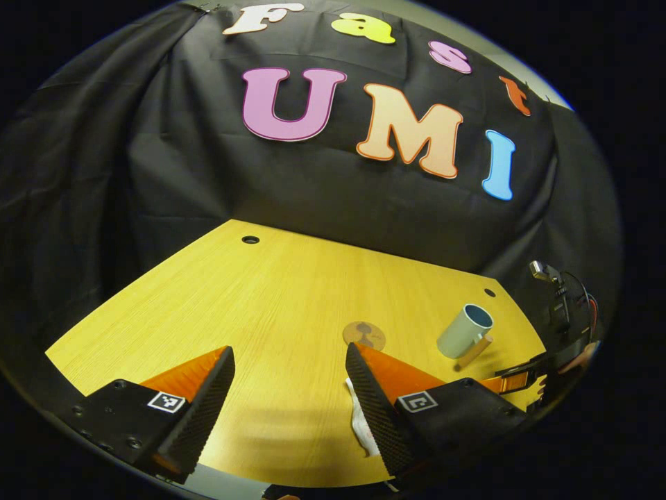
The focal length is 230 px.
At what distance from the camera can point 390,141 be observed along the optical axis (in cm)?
56.8

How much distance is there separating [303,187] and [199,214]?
1.173 feet

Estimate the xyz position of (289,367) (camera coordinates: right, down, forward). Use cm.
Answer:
(-5.3, 18.4, 26.2)

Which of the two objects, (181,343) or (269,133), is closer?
(181,343)

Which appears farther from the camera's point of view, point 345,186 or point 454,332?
point 345,186

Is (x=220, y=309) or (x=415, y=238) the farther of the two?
(x=415, y=238)

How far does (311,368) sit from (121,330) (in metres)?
0.300

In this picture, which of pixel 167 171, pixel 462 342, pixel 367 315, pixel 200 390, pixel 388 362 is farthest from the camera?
pixel 167 171

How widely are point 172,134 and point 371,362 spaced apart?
2.673 feet

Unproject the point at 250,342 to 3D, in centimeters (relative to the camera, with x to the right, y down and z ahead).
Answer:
(-11.6, 15.6, 28.3)

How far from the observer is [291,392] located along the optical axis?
0.224 metres

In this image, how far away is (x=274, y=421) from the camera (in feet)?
0.576

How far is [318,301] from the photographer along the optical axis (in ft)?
1.382

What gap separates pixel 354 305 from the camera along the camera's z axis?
43.9 cm

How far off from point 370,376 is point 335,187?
606 millimetres

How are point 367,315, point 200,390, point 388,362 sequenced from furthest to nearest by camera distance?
point 367,315, point 388,362, point 200,390

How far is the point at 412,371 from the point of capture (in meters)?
0.105

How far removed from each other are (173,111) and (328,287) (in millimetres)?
783

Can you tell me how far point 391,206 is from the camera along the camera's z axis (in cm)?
65.6

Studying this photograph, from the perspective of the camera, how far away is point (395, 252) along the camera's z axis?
28.90 inches

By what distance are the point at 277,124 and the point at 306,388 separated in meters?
0.697

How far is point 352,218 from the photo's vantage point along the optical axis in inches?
26.82

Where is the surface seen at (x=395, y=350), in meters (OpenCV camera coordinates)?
(0.117, 0.194, 0.341)
